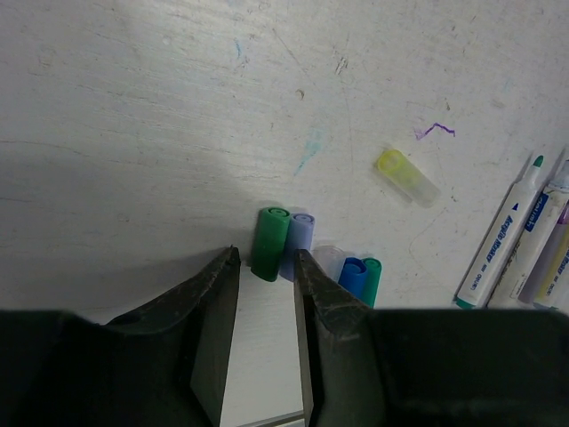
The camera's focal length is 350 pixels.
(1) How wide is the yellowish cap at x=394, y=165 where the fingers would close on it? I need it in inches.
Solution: Looks like 0.5 inches.
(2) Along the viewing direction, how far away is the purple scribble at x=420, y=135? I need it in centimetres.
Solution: It's 16.7 centimetres away.
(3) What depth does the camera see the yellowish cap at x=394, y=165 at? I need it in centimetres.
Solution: The depth is 15.8 centimetres.
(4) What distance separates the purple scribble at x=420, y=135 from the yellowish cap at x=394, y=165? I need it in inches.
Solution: Close to 1.0 inches.
